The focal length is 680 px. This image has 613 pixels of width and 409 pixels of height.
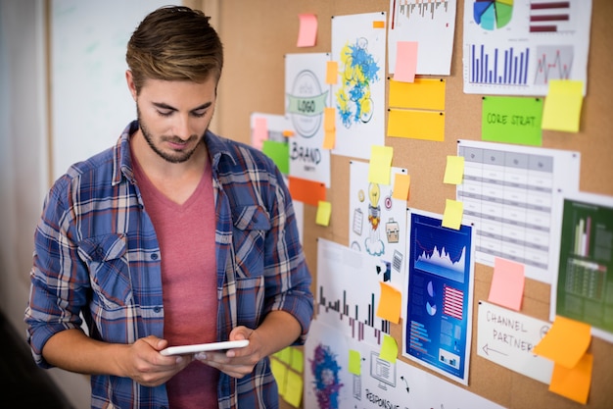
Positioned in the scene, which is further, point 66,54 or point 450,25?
point 66,54

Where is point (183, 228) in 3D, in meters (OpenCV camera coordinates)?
(-0.31, 0.06, 1.72)

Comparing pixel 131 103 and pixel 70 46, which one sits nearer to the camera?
pixel 131 103

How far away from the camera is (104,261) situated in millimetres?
1680

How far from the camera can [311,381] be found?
2.20 meters

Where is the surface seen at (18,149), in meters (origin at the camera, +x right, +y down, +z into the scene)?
(-1.79, -0.34, 4.20)

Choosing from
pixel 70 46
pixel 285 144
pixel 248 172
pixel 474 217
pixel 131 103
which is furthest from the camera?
pixel 70 46

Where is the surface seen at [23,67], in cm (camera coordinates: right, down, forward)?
(-165, -80, 395)

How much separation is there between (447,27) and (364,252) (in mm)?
671

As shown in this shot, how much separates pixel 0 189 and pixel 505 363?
4183 millimetres

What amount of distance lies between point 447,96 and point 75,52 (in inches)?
90.2

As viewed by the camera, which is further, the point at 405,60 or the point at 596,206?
the point at 405,60

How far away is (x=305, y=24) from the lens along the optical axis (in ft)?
6.75

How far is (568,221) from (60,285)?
118 cm

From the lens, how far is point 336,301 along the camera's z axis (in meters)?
2.06

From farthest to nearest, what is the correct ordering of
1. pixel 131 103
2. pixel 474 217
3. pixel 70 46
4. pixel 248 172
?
pixel 70 46
pixel 131 103
pixel 248 172
pixel 474 217

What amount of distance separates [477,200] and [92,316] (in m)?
1.01

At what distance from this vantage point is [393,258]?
179 cm

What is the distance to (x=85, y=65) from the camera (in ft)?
10.5

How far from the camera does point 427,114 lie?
5.34 ft

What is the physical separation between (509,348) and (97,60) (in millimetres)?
2353

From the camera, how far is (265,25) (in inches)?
89.0

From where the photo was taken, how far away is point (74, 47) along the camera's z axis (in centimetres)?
328
